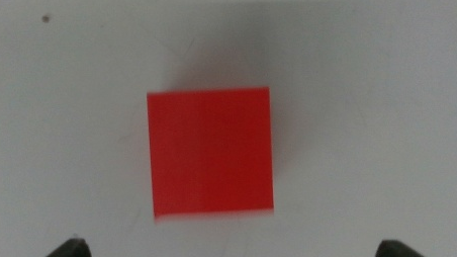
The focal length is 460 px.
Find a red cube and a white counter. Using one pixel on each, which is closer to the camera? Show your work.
Red cube: at (210, 153), depth ≈ 17.4 cm
White counter: at (2, 125), depth ≈ 23.3 cm
Comparison: 17.4 < 23.3
Closer to the camera: red cube
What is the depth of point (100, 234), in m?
0.236
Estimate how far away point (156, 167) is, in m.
0.174
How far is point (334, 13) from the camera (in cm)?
23.1
